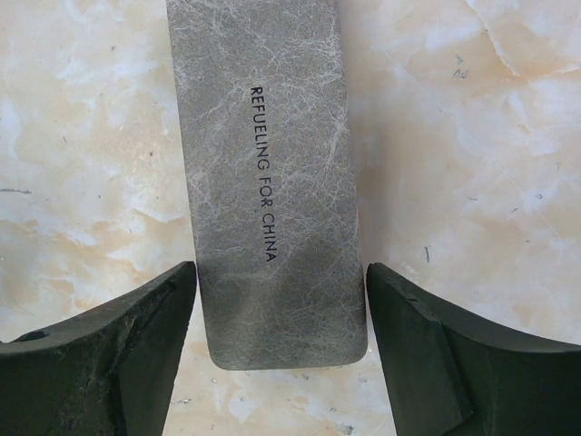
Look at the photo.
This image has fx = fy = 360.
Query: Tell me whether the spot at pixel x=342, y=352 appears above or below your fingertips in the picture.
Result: below
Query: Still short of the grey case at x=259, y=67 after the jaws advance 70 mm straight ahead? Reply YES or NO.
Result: NO
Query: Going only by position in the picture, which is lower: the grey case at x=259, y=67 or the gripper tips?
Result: the gripper tips
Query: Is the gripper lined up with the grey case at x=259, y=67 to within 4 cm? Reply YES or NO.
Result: NO
